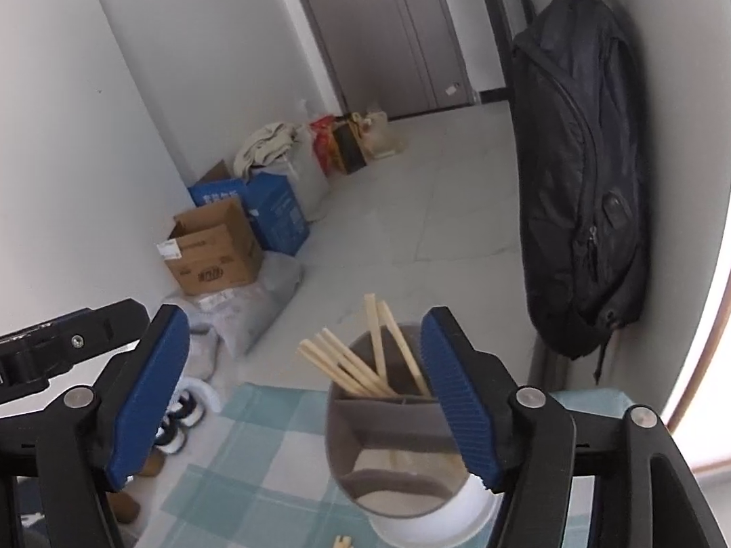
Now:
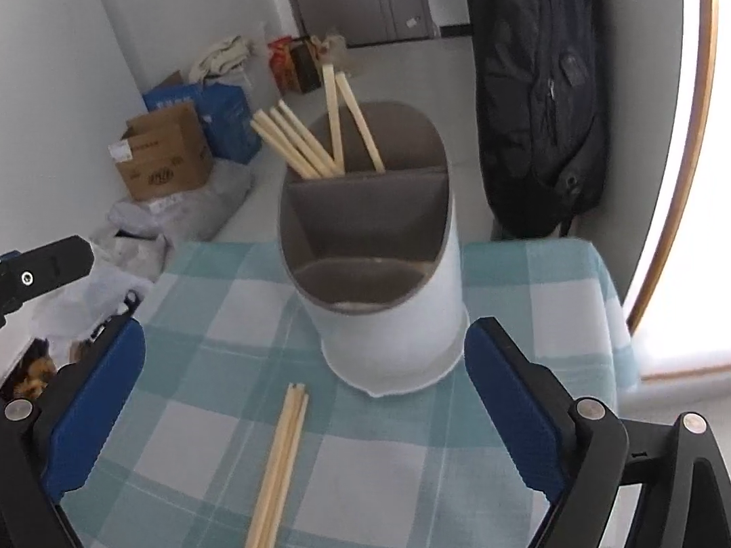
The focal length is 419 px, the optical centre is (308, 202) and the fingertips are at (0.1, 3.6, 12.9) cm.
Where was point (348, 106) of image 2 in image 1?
[387, 326]
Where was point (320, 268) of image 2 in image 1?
[362, 474]
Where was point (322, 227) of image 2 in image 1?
[365, 428]
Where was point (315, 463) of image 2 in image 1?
out of view
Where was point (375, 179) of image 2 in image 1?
[413, 404]
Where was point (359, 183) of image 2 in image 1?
[398, 406]
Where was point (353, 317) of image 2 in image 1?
[389, 519]
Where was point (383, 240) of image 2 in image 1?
[419, 440]
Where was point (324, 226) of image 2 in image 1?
[367, 427]
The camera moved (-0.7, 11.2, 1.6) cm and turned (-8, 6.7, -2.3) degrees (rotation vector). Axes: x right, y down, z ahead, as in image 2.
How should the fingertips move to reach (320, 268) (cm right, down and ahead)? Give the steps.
In image 1: (362, 474)
Lens distortion: too large to triangulate
Estimated depth ≈ 25.2 cm
Right of the camera = (x - centre x) × depth / focal length = (320 - 308) × 25.2 / 419 = 0.7 cm
Down from the camera = (y - centre y) × depth / focal length = (268 - 202) × 25.2 / 419 = 4.0 cm
Offset = (right, down, depth) - fingertips = (0.7, 4.0, 25.2) - (0.1, 3.6, 12.9) = (0.6, 0.4, 12.3) cm
Between the fingers? no
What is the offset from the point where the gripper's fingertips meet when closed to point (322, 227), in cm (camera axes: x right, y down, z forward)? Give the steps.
In image 1: (365, 428)
Lens distortion: too large to triangulate
Estimated depth ≈ 28.5 cm
Right of the camera = (x - centre x) × depth / focal length = (322 - 308) × 28.5 / 419 = 1.0 cm
Down from the camera = (y - centre y) × depth / focal length = (227 - 202) × 28.5 / 419 = 1.7 cm
Offset = (right, down, depth) - fingertips = (1.0, 1.7, 28.5) - (0.1, 3.6, 12.9) = (0.9, -1.9, 15.6) cm
Between the fingers? no
